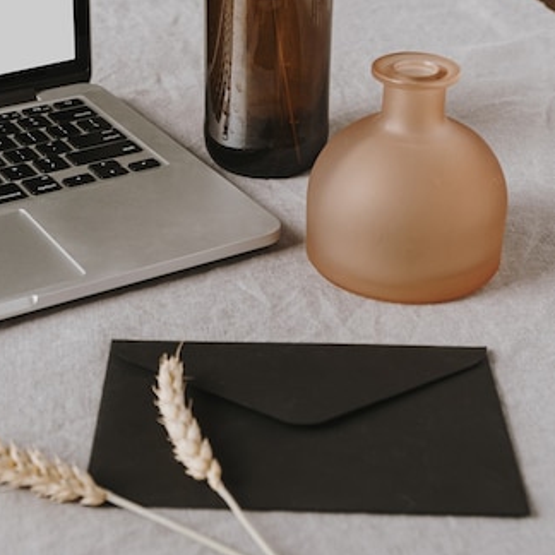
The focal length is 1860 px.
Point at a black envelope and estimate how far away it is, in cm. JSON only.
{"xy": [316, 430], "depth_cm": 78.1}
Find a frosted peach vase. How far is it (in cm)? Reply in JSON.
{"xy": [408, 194], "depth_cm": 84.1}
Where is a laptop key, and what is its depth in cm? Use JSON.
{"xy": [103, 153], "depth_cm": 97.7}
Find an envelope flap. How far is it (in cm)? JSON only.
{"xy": [304, 372], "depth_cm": 81.5}
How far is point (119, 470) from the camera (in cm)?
76.1
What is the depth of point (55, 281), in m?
0.868
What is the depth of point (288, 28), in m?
0.958
